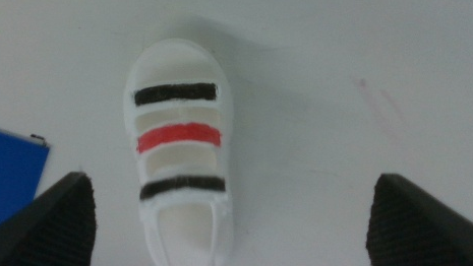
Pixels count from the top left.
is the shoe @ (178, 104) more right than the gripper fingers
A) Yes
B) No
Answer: B
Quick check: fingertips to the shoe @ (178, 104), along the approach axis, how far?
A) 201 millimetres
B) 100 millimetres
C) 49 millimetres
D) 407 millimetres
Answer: B
